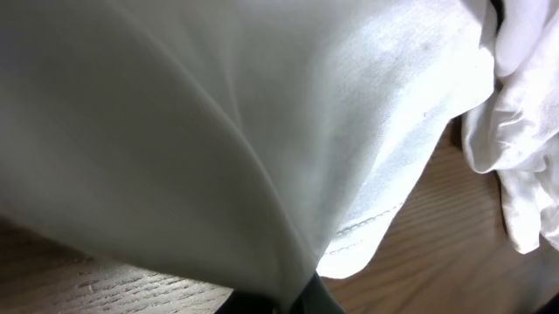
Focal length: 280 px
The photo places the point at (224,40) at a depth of 7.7 cm.
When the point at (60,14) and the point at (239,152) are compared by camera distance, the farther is the point at (239,152).
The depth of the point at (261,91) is 8.6 cm.
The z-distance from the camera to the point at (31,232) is 7.3 cm.
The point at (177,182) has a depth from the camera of 8.3 cm.
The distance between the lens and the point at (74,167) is 7.2 cm.
